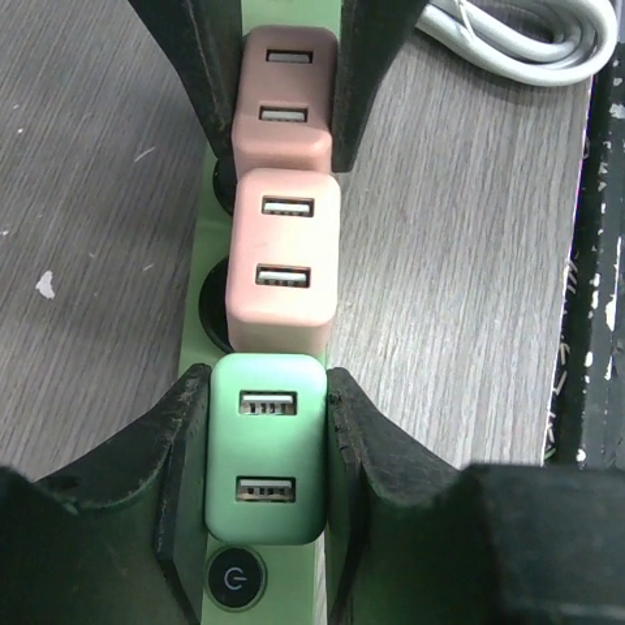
**Question:** If you cropped rows off the top of the photo one at a time, which of the orange socket strip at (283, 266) or the green plug would disappear first?
**Answer:** The orange socket strip

**Question:** Were the photo printed and hung upside down on a wall, which of the orange socket strip or the green plug would be seen nearer the ceiling?
**Answer:** The green plug

